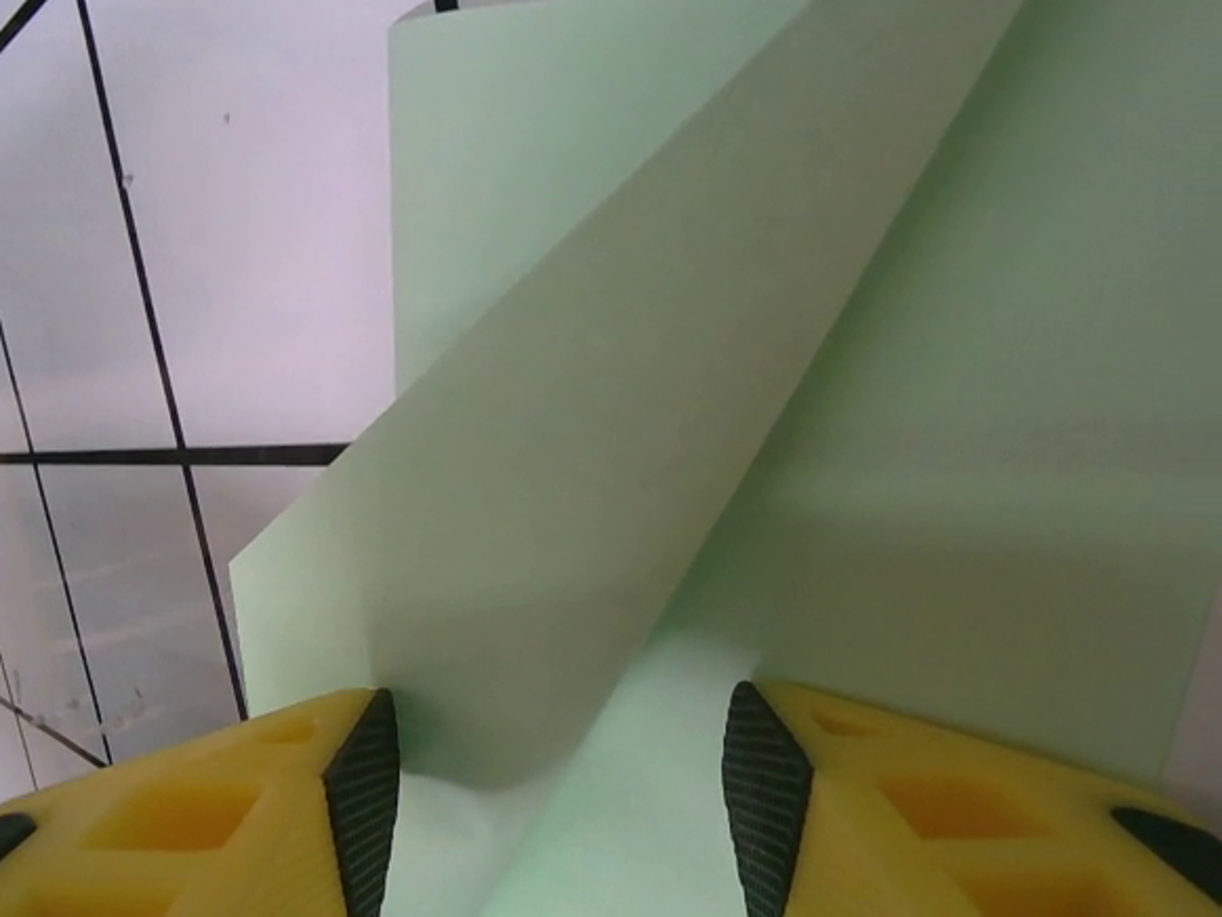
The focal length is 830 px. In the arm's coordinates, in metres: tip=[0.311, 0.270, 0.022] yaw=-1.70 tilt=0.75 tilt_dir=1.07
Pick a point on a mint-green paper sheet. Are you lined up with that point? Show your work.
Mint-green paper sheet: pixel (495, 549)
Where the gripper would land if it went straight down: (599, 705)
Error right in the picture: about -0.009 m
Error up in the picture: about 0.020 m
Picture right, in the arm's axes = (cos(yaw), sin(yaw)) = (cos(-1.70), sin(-1.70)) = (-0.129, -0.992)
Picture up, in the arm's axes = (-sin(yaw), cos(yaw)) = (0.992, -0.129)
Move = error right * picture right + error up * picture up = -0.009 * (-0.129, -0.992) + 0.020 * (0.992, -0.129) = (0.021, 0.006) m
Target = tip + move = (0.311, 0.270) + (0.021, 0.006) = (0.332, 0.276) m
Length of the move = sqrt(0.021^2 + 0.006^2) = 0.022 m
Lined up (within 0.02 m)? 0.022 >= 0.02, so no
